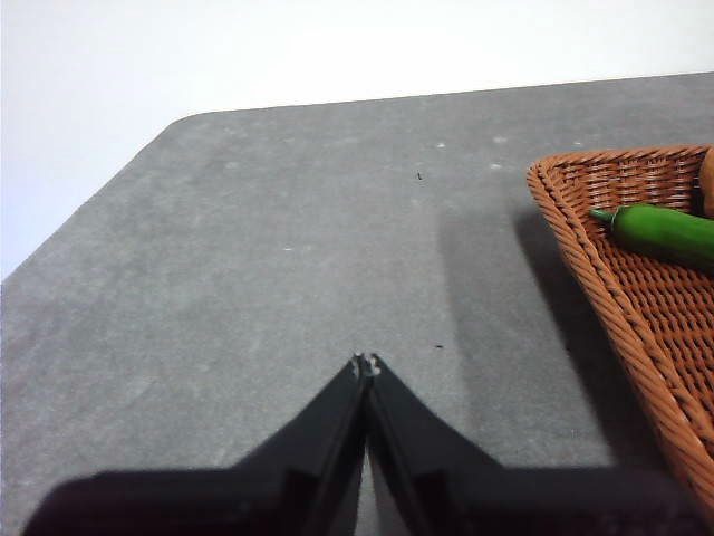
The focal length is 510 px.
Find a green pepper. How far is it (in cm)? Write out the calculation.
Pixel: (671, 235)
Edges: (648, 255), (660, 207)
Apparent size = √((660 − 648)² + (255 − 207)²) = 49 px
True size ≈ 3.1 cm
Depth = focal length × true size ÷ apparent size = 510 × 3.1 ÷ 49 = 32.3 cm
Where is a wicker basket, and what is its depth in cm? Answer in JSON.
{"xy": [653, 306], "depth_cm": 29.8}
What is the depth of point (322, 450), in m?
0.083
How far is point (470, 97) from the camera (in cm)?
70.1
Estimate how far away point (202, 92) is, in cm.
72.8
